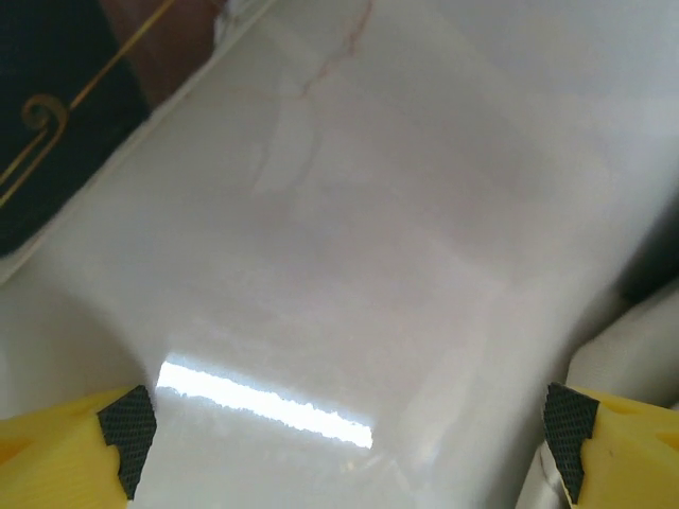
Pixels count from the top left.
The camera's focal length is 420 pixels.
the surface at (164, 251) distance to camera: 9 cm
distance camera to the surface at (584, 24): 9 cm
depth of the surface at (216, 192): 8 cm
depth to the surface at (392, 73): 9 cm
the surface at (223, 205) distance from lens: 9 cm
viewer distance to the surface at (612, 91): 10 cm
